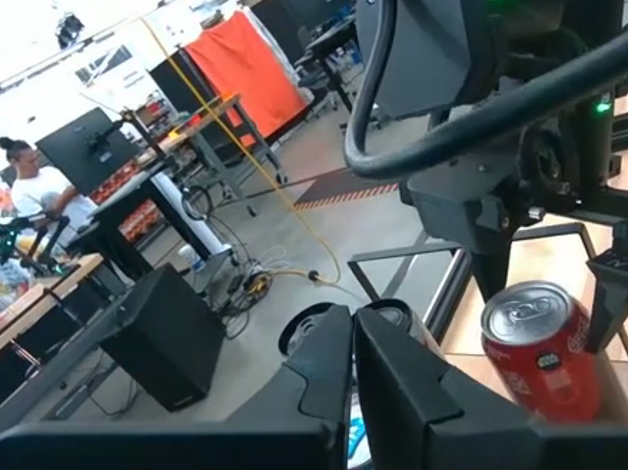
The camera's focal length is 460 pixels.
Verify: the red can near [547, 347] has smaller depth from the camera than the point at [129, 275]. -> yep
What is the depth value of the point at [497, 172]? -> 0.20 metres
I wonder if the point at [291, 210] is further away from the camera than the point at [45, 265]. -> yep
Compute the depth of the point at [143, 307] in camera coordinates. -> 2.27 metres
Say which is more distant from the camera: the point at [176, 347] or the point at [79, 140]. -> the point at [79, 140]
